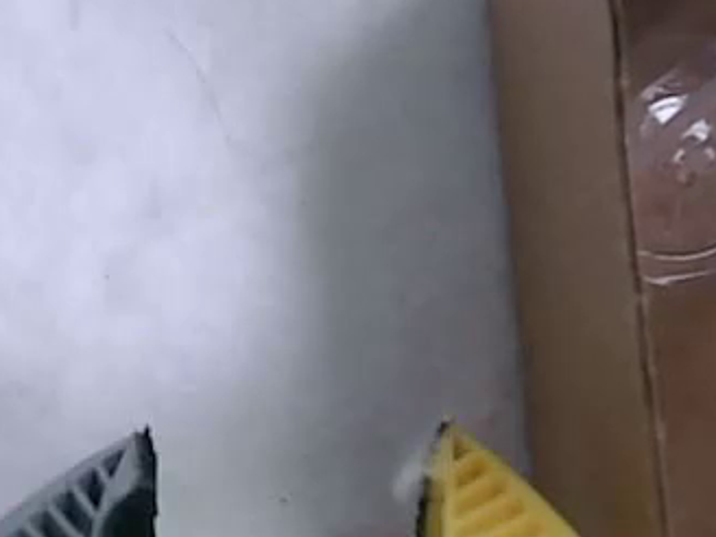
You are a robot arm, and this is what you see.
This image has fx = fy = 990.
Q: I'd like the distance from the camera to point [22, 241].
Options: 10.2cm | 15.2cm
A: 15.2cm
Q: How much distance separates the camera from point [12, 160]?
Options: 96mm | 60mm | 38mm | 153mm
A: 153mm
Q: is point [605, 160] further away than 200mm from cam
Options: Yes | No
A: No
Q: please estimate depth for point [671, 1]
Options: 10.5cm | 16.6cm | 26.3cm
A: 16.6cm
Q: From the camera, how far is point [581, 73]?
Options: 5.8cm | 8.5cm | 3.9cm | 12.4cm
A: 12.4cm
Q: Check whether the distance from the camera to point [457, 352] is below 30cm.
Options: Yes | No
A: Yes
